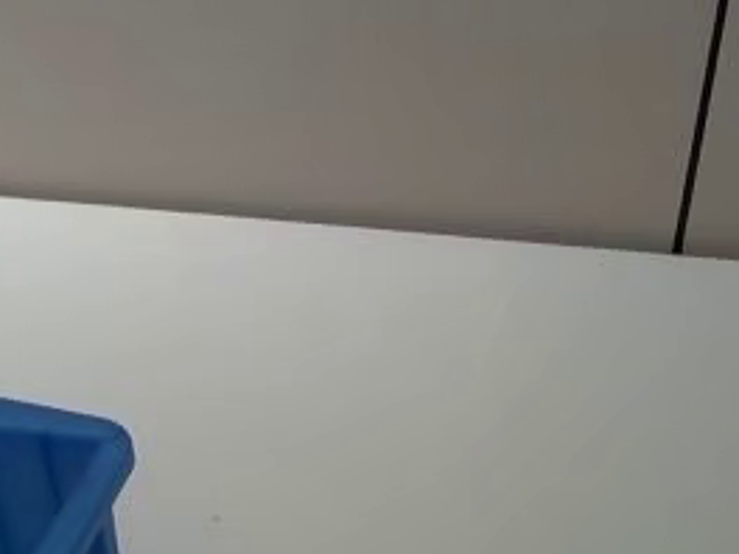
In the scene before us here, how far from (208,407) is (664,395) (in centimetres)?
18.4

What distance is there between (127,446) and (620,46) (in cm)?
30.0

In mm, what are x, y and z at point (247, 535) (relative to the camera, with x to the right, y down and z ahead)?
(-43, 92, 385)

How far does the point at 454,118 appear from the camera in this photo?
53.5cm

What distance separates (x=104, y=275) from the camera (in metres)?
0.519

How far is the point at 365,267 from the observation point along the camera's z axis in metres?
0.523

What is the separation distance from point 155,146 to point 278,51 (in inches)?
3.42

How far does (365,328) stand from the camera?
0.486 metres

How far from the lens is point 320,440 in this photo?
429 mm

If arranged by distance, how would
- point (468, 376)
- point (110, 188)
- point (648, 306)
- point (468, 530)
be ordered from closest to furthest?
point (468, 530), point (468, 376), point (648, 306), point (110, 188)

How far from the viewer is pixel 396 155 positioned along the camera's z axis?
55.0cm

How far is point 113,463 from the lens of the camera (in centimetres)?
31.0

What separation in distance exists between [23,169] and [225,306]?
0.538 ft

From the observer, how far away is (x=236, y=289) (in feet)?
1.669

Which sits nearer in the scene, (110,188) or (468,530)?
(468,530)

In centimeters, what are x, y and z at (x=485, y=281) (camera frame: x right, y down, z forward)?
(5.3, 0.3, 51.4)

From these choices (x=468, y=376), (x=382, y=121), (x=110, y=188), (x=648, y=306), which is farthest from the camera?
(x=110, y=188)

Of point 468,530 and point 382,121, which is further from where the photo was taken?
point 382,121

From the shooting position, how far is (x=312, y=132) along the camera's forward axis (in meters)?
0.550

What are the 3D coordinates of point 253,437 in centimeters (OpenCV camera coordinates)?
(-4.6, 6.4, 42.9)

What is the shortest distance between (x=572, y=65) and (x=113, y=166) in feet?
0.780

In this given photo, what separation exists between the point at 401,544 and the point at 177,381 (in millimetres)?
127
